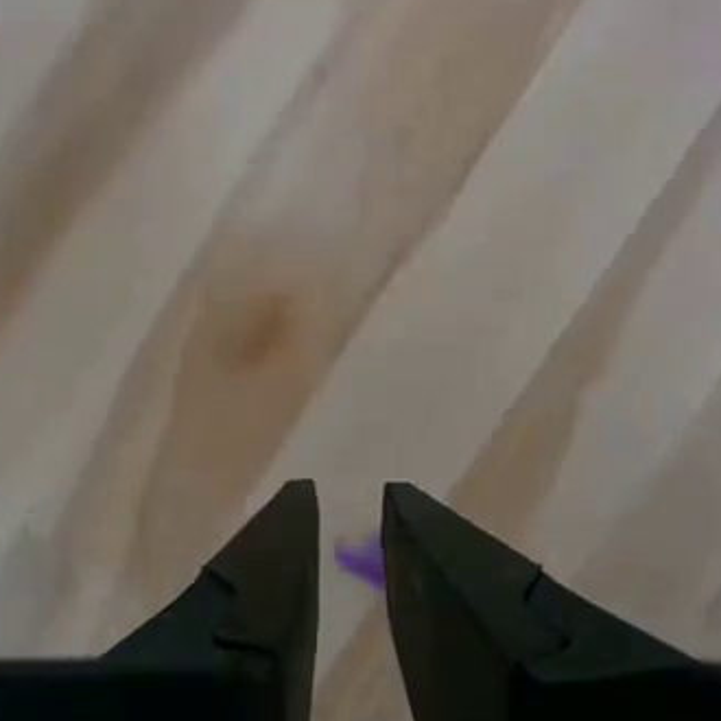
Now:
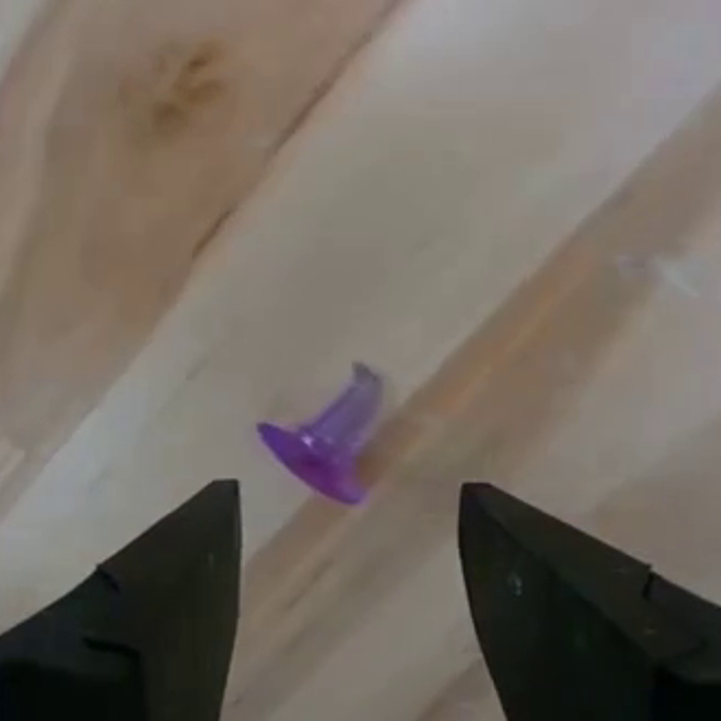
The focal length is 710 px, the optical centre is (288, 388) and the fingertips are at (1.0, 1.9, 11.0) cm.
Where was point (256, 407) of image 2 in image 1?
[332, 535]
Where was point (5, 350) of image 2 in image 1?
[143, 526]
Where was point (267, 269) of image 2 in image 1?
[329, 439]
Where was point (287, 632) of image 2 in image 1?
out of view
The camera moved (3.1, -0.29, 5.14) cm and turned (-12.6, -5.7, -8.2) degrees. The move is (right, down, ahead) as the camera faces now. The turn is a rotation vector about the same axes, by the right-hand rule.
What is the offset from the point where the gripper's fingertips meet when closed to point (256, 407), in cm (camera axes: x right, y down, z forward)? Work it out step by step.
Match in image 1: (332, 535)
Lens distortion: small
Without the rotation = (332, 535) rotated by (12.6, 5.7, 8.2) degrees = (392, 388)
Shift in x = 392 - 256 = 136 px
Pixels from centre = 392 - 288 = 104 px
Depth = (focal length × move right - pixels from centre × move ahead) / shift = (710 × 3.1 - 104 × 5.14) / 136 = (2201 - 534.56) / 136 = 1666.44 / 136 = 12.3 cm
Right of the camera = (x - centre x) × depth / focal length = (256 - 288) × 12.3 / 710 = -0.6 cm
Down from the camera = (y - centre y) × depth / focal length = (407 - 388) × 12.3 / 710 = 0.3 cm
From the fingertips = (right, down, depth) - fingertips = (-0.6, 0.3, 12.3) - (1.0, 1.9, 11.0) = (-1.6, -1.6, 1.3) cm
Between the fingers? no
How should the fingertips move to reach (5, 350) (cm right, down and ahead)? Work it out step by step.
Match in image 1: (143, 526)
Lens distortion: small
Without the rotation = (143, 526) rotated by (12.6, 5.7, 8.2) degrees = (210, 351)
Shift in x = 210 - 5 = 205 px
Pixels from centre = 210 - 288 = -78 px
Depth = (focal length × move right - pixels from centre × move ahead) / shift = (710 × 3.1 - (-78) × 5.14) / 205 = (2201 - (-400.92)) / 205 = 2601.92 / 205 = 12.7 cm
Right of the camera = (x - centre x) × depth / focal length = (5 - 288) × 12.7 / 710 = -5.1 cm
Down from the camera = (y - centre y) × depth / focal length = (350 - 388) × 12.7 / 710 = -0.7 cm
From the fingertips = (right, down, depth) - fingertips = (-5.1, -0.7, 12.7) - (1.0, 1.9, 11.0) = (-6.1, -2.6, 1.7) cm
Between the fingers? no
